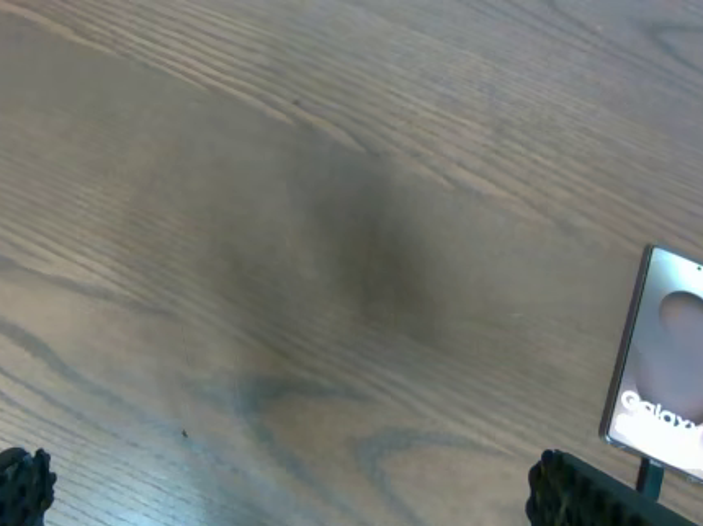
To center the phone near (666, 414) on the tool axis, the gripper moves 0.266 metres right and 0.167 metres down.
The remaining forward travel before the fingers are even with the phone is 0.227 metres.
